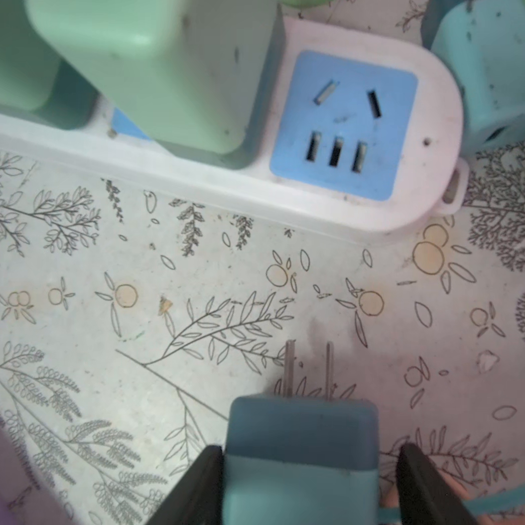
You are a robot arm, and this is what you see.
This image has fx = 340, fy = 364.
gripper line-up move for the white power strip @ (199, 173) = 0.032 m left, 0.070 m up
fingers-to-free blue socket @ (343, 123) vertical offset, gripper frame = 0.081 m up
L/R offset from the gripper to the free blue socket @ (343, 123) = 0.008 m right
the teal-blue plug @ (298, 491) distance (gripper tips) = 0.012 m
